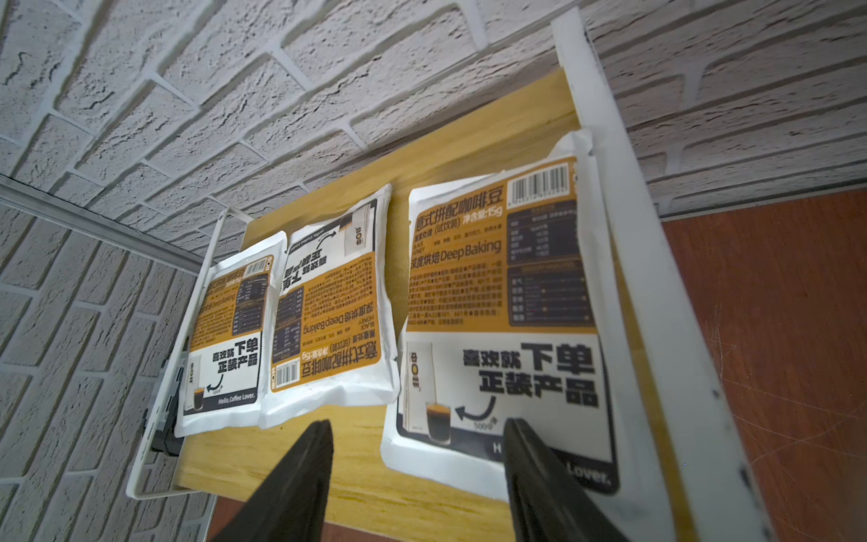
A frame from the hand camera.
The gripper tips — how far from the bagged coffee beans at pixel column 328, row 305? Tell me briefly.
Answer: roughly 10.0 cm
